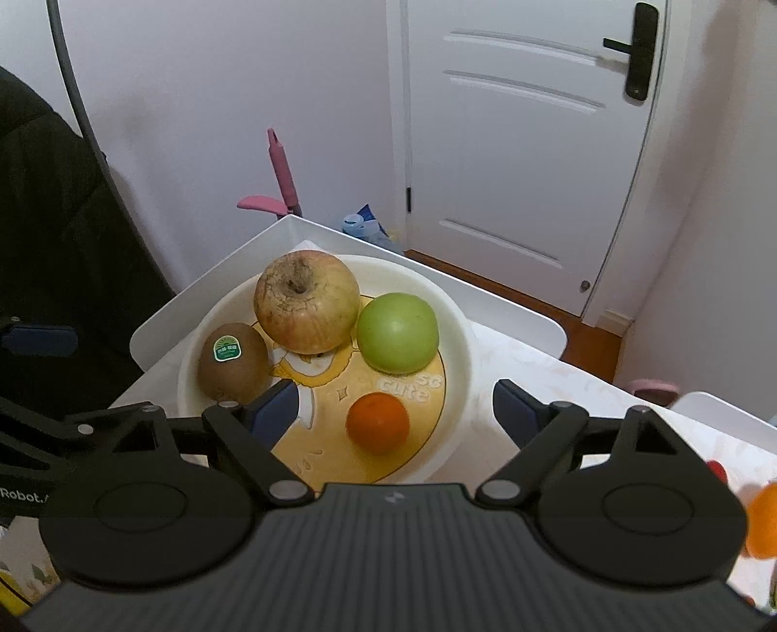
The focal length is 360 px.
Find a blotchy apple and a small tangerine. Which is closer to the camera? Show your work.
Blotchy apple: at (307, 302), depth ≈ 21.8 cm
Small tangerine: at (378, 422), depth ≈ 18.9 cm
Depths: 18.9 < 21.8
Closer: small tangerine
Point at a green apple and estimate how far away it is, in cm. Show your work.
Location: (398, 332)
Endpoints: (356, 333), (439, 333)
Apparent size = 439 − 356 = 83 px
Physical size ≈ 5.2 cm
Depth = focal length × physical size ÷ apparent size = 360 × 5.2 ÷ 83 = 22.6 cm
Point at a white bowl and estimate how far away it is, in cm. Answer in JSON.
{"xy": [459, 340], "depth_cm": 23.4}
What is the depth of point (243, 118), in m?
0.690
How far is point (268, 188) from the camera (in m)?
0.847
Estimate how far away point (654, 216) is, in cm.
83.0
